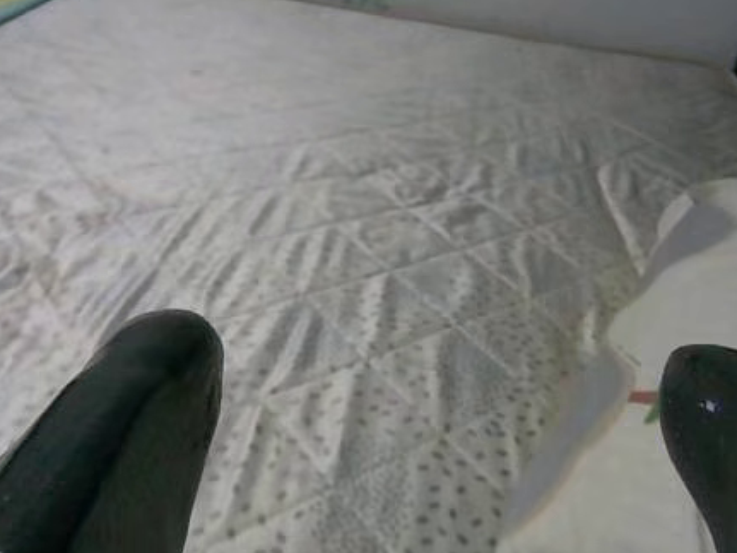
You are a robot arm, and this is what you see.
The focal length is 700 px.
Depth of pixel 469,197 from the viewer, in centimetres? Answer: 81.9 cm
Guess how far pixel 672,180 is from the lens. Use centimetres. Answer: 91.4 cm
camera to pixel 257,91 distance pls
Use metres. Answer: 1.002 m
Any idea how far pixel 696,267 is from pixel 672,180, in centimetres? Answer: 47.2 cm
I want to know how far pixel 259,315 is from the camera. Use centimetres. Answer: 60.8 cm
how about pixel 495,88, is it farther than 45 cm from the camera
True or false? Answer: true
